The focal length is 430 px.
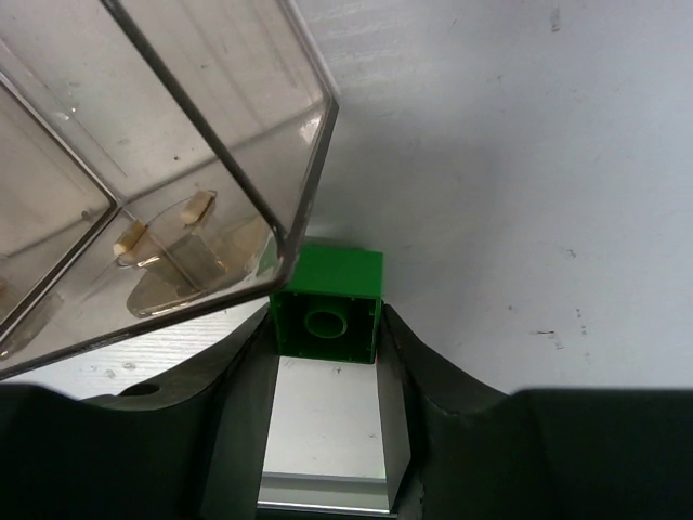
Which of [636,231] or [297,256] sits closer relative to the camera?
[297,256]

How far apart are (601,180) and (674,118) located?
0.066 ft

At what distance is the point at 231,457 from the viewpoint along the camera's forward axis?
3.21 inches

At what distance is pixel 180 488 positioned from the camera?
62 millimetres

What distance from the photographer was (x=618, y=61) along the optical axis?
94mm

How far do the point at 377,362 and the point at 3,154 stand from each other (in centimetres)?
13.2

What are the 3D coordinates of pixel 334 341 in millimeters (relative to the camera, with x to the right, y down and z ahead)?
(-4, 26, 146)

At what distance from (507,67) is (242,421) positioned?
98 millimetres

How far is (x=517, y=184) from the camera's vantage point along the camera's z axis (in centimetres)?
11.6

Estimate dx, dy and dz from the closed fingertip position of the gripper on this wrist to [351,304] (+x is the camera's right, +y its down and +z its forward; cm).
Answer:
(0.8, -0.4, -1.0)

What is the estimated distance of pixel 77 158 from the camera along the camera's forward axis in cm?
12.5

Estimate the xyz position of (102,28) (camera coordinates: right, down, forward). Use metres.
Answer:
(-0.059, -0.057, 0.101)

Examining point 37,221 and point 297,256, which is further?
point 37,221

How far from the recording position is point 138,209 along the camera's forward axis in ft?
0.41

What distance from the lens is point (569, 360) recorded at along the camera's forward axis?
16.2 centimetres

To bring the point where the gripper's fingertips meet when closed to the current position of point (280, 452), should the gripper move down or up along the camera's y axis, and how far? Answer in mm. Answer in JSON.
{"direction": "down", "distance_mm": 89}

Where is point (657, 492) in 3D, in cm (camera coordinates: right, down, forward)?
(2.2, 1.6, 2.9)

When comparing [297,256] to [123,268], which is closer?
[297,256]

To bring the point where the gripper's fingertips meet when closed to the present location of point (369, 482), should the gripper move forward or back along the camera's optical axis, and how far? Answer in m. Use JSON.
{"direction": "forward", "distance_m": 0.106}

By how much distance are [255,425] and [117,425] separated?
2.41 inches

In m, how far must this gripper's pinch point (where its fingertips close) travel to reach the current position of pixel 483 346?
0.06

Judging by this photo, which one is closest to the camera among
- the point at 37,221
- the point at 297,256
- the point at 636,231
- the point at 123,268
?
the point at 297,256

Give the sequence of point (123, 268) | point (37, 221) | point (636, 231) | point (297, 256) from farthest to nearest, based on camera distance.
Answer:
point (37, 221) > point (636, 231) > point (123, 268) > point (297, 256)

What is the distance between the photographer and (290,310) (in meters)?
0.14

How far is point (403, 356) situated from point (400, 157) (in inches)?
2.09

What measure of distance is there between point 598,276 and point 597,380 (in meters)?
0.06

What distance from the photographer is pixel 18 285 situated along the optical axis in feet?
0.42
